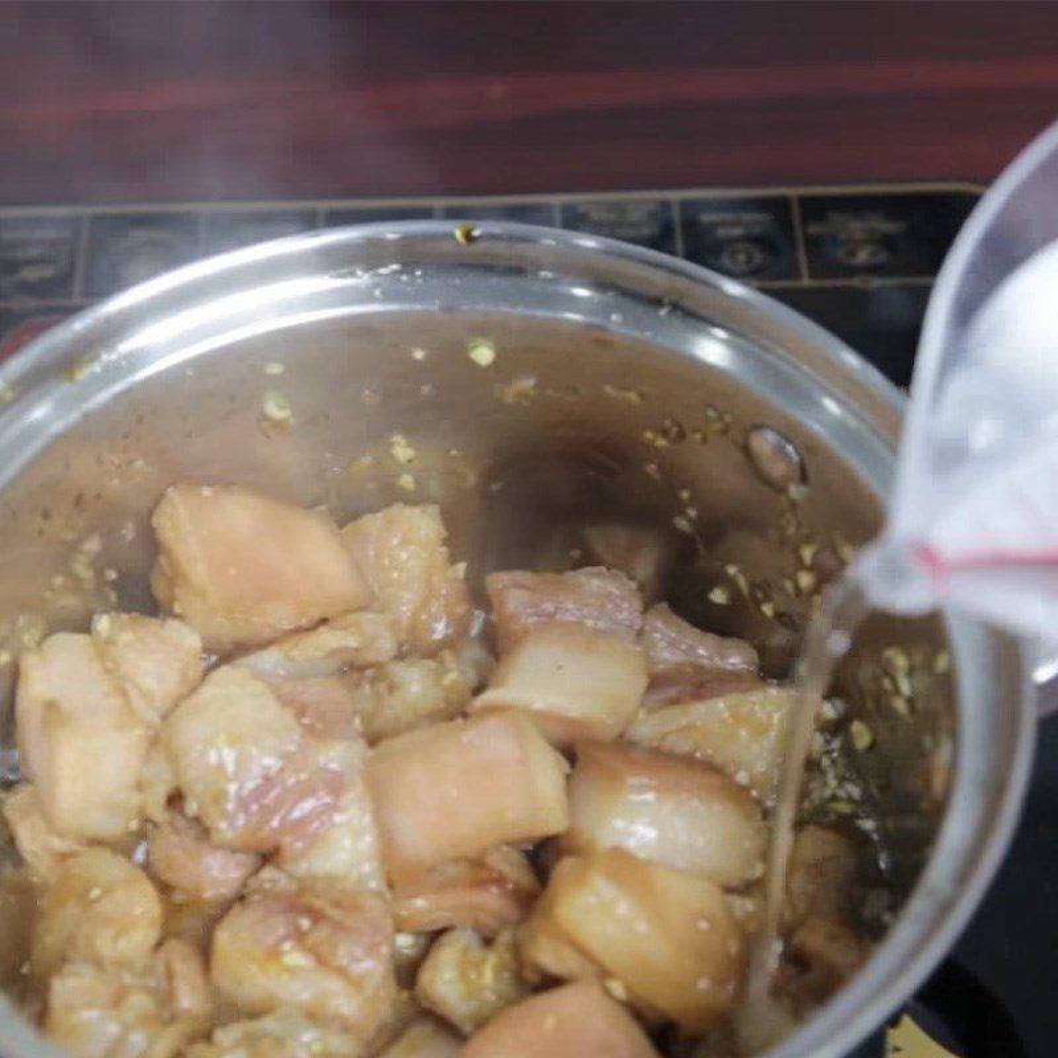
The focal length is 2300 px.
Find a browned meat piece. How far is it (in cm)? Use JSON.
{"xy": [653, 944], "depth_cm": 39.5}
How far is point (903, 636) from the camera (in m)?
0.411
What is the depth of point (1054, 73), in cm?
57.6
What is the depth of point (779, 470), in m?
0.436
